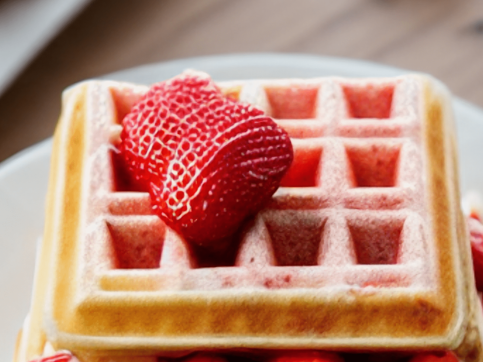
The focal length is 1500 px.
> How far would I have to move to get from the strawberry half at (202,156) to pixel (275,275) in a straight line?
about 3.3 cm
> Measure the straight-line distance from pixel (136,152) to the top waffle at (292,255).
about 4.6 cm
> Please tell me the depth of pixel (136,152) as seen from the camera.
about 37.4 cm
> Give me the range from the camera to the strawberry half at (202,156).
about 35.7 cm
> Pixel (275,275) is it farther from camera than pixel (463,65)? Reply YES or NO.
NO
